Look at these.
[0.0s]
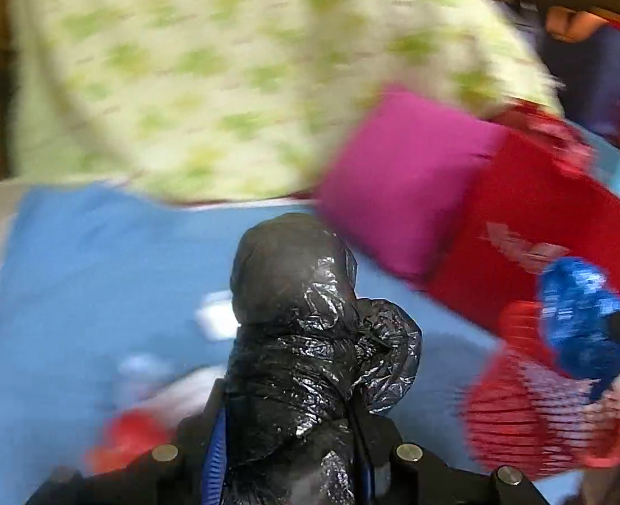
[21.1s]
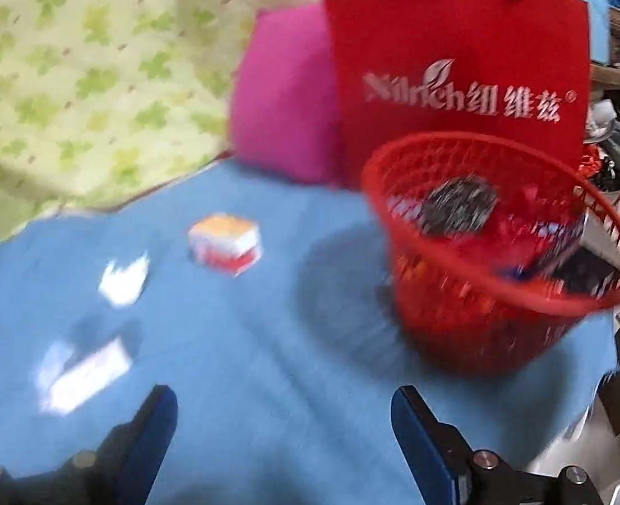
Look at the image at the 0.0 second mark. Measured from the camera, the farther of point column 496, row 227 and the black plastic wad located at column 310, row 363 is point column 496, row 227.
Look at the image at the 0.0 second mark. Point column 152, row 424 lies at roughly 24.4 centimeters from the camera.
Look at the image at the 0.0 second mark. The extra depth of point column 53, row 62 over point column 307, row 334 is 50.2 centimeters.
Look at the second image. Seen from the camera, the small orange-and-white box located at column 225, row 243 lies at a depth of 38.4 centimeters.
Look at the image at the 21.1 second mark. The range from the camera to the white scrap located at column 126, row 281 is 40.0 centimeters.
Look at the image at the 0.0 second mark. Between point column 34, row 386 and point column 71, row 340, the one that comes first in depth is point column 34, row 386.
